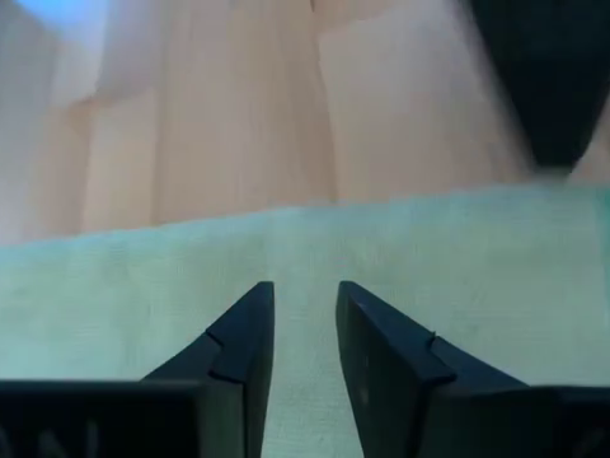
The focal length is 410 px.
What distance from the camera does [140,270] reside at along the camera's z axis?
0.621 feet

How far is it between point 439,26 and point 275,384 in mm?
165

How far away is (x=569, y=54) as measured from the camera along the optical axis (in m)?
0.106

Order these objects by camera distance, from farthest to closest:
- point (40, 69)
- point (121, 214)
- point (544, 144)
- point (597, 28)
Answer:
point (40, 69) > point (121, 214) > point (544, 144) > point (597, 28)

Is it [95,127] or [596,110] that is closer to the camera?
[596,110]

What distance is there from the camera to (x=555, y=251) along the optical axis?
0.460 ft

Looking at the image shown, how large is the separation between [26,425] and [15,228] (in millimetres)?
245

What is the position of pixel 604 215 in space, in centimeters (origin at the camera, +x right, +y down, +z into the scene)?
(9.6, -0.4, 14.0)

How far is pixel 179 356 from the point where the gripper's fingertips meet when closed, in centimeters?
4.9

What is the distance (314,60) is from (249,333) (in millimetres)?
162

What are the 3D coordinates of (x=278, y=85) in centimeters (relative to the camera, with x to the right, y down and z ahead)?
(-1.3, -7.0, 20.1)

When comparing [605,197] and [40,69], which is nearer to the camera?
[605,197]

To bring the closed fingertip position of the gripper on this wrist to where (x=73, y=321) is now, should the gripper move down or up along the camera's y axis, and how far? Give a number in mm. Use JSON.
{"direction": "down", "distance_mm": 25}

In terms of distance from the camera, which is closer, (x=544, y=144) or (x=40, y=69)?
(x=544, y=144)

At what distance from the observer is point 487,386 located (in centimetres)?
5.9

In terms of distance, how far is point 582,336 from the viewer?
0.130 meters

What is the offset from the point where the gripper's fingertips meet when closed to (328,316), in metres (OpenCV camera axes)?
(0.008, 0.012, 0.045)

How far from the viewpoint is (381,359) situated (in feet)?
0.244

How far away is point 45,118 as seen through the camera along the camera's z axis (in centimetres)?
25.6

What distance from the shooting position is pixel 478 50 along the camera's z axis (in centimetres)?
17.4

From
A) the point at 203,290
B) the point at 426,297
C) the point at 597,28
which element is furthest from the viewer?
the point at 203,290

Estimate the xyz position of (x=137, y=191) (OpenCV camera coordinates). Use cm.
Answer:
(-8.7, -2.0, 20.7)

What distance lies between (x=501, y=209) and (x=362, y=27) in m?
0.109

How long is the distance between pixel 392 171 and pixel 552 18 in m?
0.074

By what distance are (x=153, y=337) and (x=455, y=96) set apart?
6.38 inches

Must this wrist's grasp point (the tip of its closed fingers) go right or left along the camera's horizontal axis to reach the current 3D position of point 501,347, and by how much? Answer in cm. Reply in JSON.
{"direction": "right", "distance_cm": 6.1}

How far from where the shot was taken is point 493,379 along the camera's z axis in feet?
0.200
